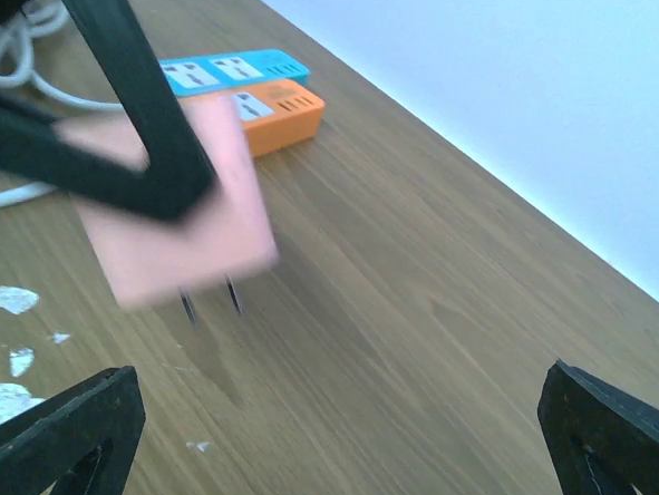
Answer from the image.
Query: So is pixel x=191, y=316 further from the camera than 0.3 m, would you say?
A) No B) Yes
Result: A
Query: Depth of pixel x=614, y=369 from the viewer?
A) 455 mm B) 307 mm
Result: B
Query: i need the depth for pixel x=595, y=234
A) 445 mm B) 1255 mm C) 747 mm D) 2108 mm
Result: A
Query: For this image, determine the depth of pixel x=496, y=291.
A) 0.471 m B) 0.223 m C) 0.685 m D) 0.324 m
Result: D
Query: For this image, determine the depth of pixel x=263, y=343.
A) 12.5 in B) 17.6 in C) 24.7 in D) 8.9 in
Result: D
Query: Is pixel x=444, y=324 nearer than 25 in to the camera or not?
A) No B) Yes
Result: B
